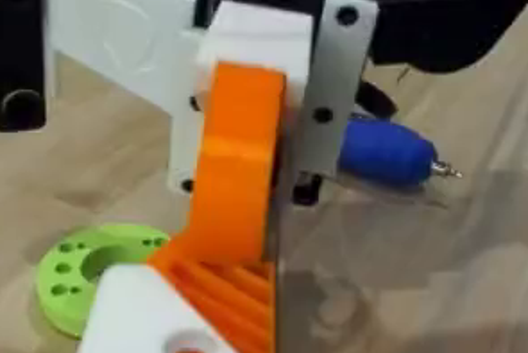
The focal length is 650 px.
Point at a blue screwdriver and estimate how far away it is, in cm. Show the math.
Pixel: (382, 149)
Endpoints: (392, 189), (410, 129)
Size in pixels = sqrt((410 - 392)**2 + (189 - 129)**2) = 63 px
Actual size ~ 4.8 cm
Distance = focal length * actual size / size in pixels = 650 * 4.8 / 63 = 49.5 cm
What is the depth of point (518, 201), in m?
0.505
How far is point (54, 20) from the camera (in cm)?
30.4
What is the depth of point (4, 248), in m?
0.431
